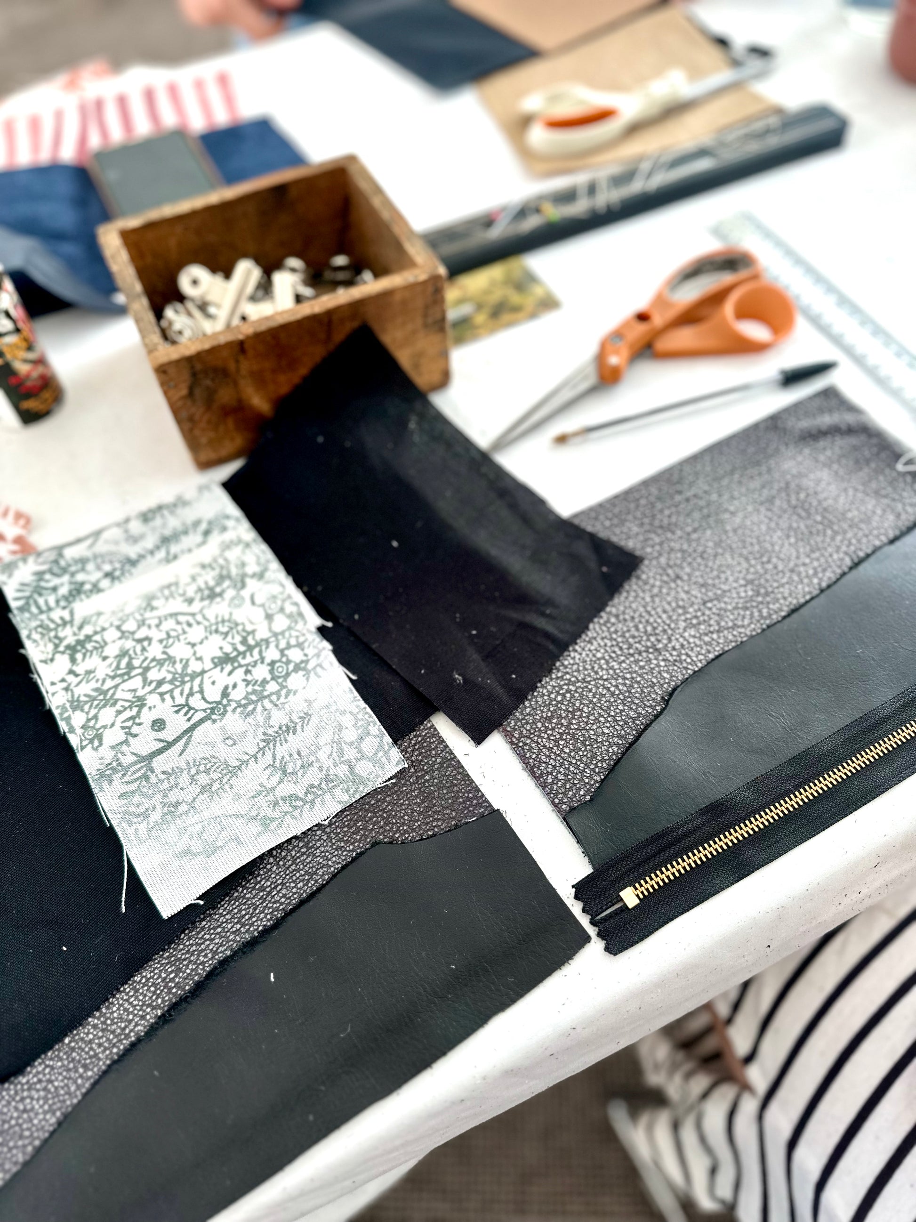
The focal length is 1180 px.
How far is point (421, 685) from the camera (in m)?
0.514
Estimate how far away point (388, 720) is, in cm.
50.8
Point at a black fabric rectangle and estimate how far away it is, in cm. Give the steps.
Pixel: (420, 537)
Edges: (281, 405), (552, 665)
Size in pixels = sqrt((552 - 281)^2 + (665 - 405)^2) = 376 px
Real size: about 17.7 cm
Depth = focal length * real size / size in pixels = 1180 * 17.7 / 376 = 55.5 cm
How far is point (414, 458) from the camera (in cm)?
57.8
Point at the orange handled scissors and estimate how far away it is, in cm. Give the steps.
Pixel: (678, 329)
Edges: (487, 446), (771, 282)
Size in pixels = sqrt((771 - 487)^2 + (446 - 282)^2) = 328 px
Real size: about 17.1 cm
Depth = focal length * real size / size in pixels = 1180 * 17.1 / 328 = 61.5 cm
